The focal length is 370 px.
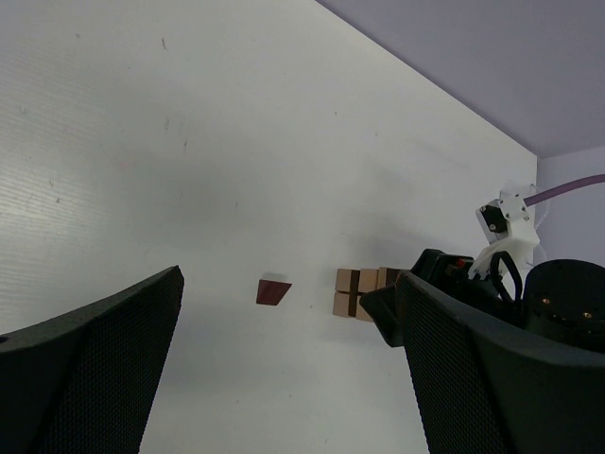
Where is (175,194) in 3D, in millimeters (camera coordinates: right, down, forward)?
(-133, -37, 391)

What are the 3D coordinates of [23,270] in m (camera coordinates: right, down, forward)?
(-0.239, 0.035, 0.315)

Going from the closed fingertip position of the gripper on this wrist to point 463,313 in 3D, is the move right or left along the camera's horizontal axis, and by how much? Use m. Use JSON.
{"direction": "right", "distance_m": 0.049}

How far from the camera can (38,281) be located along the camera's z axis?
0.32 metres

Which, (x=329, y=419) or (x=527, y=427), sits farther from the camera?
(x=329, y=419)

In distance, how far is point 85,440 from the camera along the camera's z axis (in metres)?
0.09

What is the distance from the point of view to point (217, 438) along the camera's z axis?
402mm

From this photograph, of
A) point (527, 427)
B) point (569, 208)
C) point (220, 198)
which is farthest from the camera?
point (569, 208)

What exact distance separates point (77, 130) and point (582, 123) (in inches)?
33.87

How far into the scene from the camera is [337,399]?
0.50 meters

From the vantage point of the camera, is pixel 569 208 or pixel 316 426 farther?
pixel 569 208

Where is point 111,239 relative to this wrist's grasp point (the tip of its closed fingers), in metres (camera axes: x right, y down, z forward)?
(-0.177, -0.008, 0.205)

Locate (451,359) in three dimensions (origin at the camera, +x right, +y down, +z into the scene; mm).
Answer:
(38, 33, 93)

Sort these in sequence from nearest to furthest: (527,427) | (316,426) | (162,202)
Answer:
(527,427) < (162,202) < (316,426)

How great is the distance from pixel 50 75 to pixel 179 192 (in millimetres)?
154

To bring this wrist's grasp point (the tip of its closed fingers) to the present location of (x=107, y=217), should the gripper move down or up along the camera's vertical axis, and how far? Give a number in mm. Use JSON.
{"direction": "up", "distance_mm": 29}

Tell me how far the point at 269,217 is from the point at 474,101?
0.49 meters

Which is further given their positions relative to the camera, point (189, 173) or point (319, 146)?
point (319, 146)

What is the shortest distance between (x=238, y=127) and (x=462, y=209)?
453 mm

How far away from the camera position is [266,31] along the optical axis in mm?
464

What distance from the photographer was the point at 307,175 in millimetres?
489

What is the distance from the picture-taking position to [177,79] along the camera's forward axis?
15.68 inches

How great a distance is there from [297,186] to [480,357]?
412mm

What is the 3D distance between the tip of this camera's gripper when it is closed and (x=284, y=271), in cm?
31.4

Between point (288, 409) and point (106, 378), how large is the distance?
0.41 metres

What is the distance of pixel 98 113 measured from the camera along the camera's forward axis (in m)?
0.35

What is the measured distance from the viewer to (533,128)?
2.491ft
